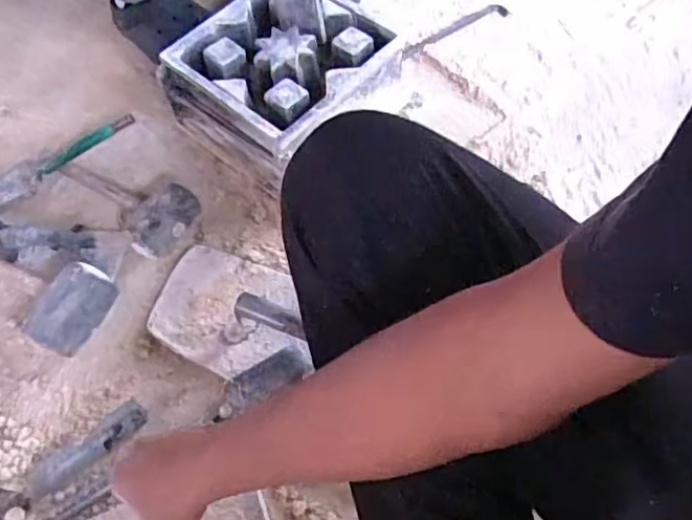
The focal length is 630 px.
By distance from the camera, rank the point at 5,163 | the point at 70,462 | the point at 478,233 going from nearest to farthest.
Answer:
the point at 478,233, the point at 70,462, the point at 5,163

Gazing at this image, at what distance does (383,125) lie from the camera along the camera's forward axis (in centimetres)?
41.3

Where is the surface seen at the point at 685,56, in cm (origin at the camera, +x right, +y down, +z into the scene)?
(48.5, -29.2, 87.7)

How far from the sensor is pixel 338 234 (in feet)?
1.30

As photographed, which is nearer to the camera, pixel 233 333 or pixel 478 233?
pixel 478 233

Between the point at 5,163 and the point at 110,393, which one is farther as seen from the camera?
the point at 5,163

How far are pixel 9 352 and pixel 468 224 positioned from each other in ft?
1.97

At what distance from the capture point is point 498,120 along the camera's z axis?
33.04 inches

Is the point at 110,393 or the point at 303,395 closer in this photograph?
the point at 303,395

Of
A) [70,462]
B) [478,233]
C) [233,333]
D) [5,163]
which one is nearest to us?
[478,233]

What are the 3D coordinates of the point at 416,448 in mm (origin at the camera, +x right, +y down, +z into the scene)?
(38, 101, 348)

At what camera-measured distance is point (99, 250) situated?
0.78 meters

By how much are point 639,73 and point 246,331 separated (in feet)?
2.11

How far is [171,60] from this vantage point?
74.7cm

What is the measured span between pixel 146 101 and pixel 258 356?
1.375ft

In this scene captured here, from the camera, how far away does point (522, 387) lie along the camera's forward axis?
30.7 centimetres

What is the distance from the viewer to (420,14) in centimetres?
93.2

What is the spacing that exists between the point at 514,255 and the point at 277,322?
336 mm

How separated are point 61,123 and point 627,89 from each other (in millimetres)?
808

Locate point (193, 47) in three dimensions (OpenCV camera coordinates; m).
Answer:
(-0.189, -0.264, 0.760)

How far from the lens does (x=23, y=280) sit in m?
0.74

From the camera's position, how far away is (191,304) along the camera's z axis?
0.74 m

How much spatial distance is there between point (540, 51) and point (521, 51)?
0.03 meters
